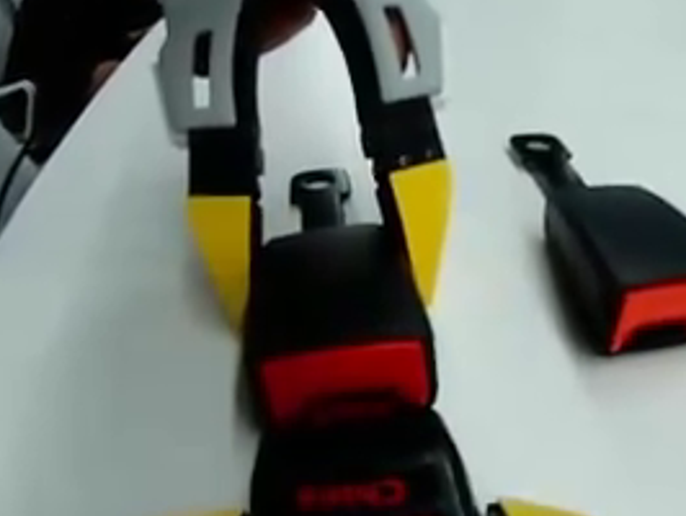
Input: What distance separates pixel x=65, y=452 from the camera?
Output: 149 mm
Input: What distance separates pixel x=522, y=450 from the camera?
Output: 136 mm
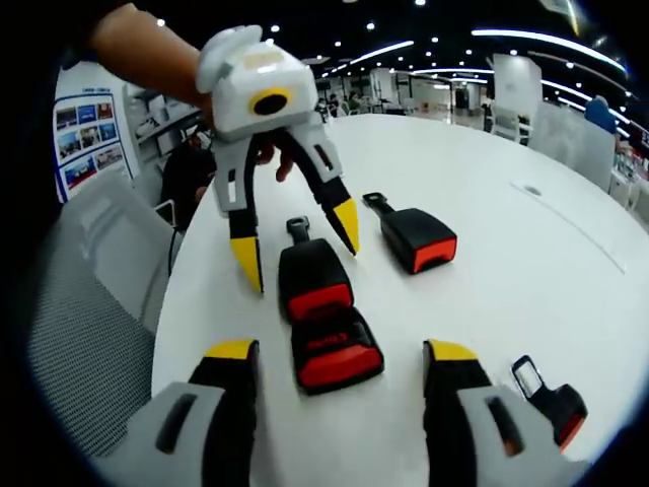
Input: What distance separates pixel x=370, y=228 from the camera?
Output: 236 mm
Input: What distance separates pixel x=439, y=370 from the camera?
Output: 72 mm
